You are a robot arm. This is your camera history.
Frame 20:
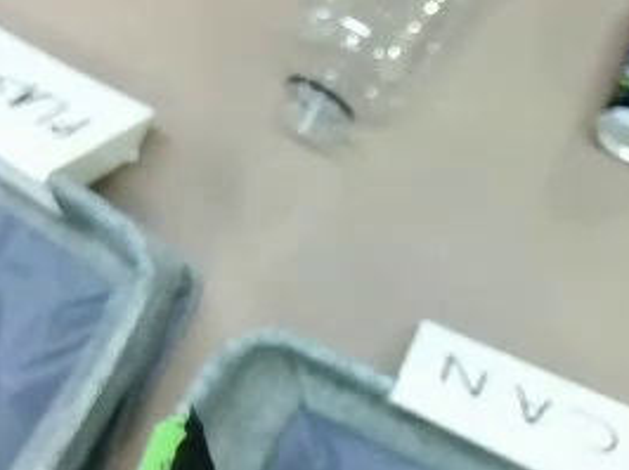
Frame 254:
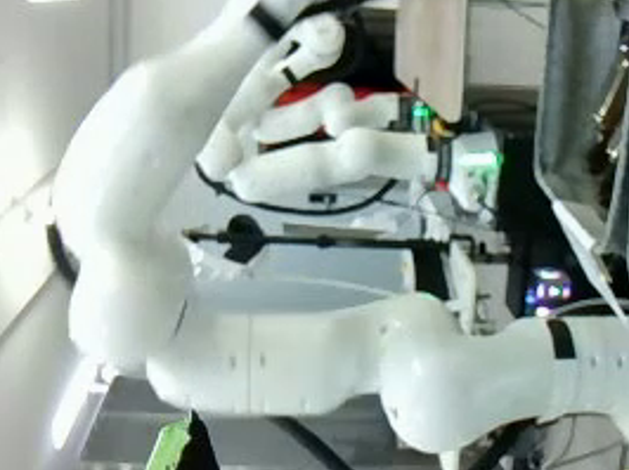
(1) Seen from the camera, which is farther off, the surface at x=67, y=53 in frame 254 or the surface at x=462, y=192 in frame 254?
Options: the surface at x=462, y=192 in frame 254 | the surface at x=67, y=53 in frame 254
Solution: the surface at x=67, y=53 in frame 254
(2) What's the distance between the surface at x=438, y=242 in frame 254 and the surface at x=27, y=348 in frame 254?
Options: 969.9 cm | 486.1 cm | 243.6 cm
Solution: 243.6 cm
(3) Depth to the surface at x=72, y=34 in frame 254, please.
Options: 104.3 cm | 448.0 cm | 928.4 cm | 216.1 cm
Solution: 448.0 cm
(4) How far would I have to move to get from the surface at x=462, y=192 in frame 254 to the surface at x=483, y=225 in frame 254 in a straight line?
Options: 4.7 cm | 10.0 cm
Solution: 10.0 cm
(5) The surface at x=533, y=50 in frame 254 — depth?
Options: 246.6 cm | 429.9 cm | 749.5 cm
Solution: 246.6 cm
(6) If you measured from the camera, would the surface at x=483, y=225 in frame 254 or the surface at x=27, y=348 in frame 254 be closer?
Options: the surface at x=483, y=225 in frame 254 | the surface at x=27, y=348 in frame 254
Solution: the surface at x=483, y=225 in frame 254
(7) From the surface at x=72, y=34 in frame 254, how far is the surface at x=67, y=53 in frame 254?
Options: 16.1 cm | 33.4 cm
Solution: 16.1 cm
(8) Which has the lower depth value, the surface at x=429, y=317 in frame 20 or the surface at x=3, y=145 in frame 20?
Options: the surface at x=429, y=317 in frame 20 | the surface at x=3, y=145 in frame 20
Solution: the surface at x=3, y=145 in frame 20
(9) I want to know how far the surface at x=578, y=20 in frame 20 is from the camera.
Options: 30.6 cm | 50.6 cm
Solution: 50.6 cm
